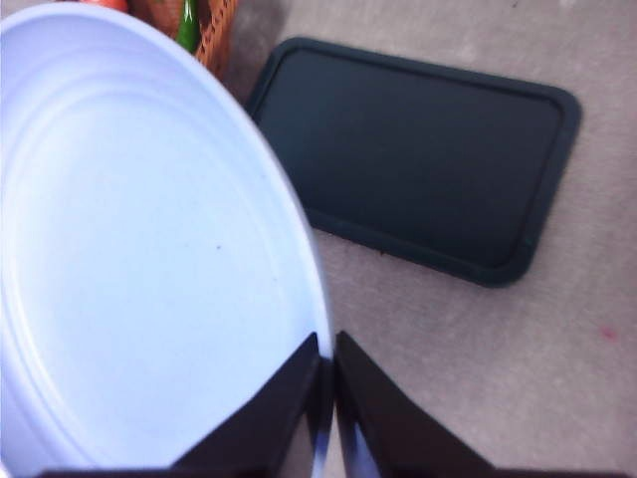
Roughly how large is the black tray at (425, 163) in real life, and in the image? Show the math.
True size ≈ 26.9 cm
Opposite edges: (252, 96), (552, 197)
Apparent size = √((552 − 252)² + (197 − 96)²) = 317 px
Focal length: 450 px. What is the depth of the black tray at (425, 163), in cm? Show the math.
Depth = focal length × true size ÷ apparent size = 450 × 26.9 ÷ 317 = 38.2 cm
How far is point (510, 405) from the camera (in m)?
0.295
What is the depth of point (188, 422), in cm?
15.8
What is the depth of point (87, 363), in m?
0.180
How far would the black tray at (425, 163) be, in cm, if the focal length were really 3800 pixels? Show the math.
Depth = focal length × true size ÷ apparent size = 3800 × 26.9 ÷ 317 = 322.5 cm
